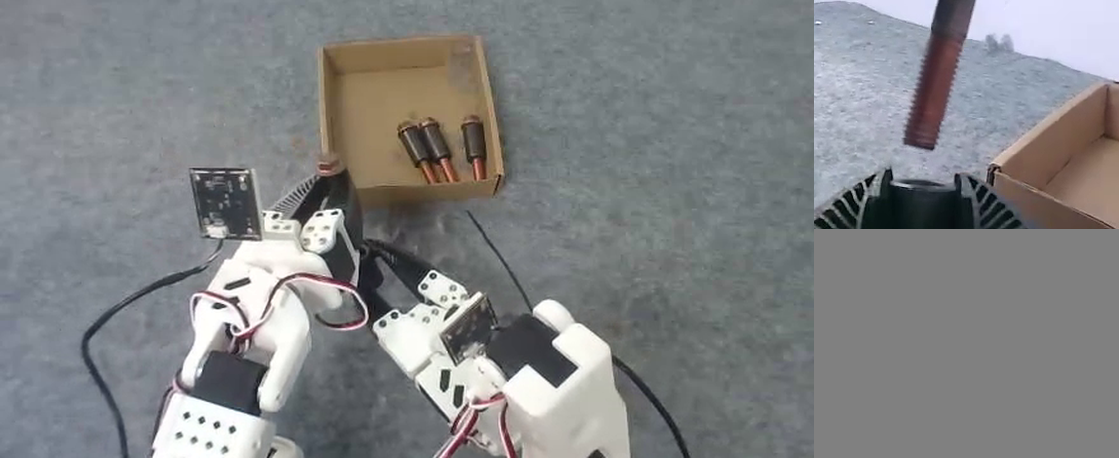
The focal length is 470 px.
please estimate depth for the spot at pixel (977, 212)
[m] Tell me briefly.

Estimated at 0.112 meters.

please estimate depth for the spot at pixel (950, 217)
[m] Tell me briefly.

Estimated at 0.123 meters.

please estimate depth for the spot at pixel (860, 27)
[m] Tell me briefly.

Estimated at 0.581 meters.

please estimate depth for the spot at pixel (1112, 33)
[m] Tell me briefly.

Estimated at 0.463 meters.

